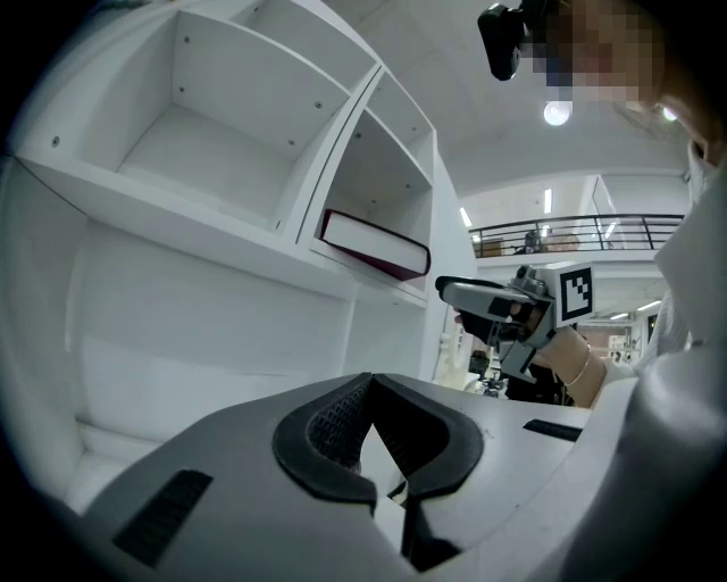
The spot at pixel [504, 347] is at a depth of 16.1 cm.
Relative to the camera, the spot at pixel [300, 168] sits at a depth of 24.9 cm.
The spot at pixel [507, 185] sits 313.5 cm from the camera.
The spot at pixel [464, 190] and the spot at pixel [314, 274] differ in depth, and the closer of them is the spot at pixel [314, 274].
The z-distance from the camera to the spot at pixel [310, 276] is 25.8 cm.
Measured from the camera, the spot at pixel [230, 390] is 29.7 cm away.
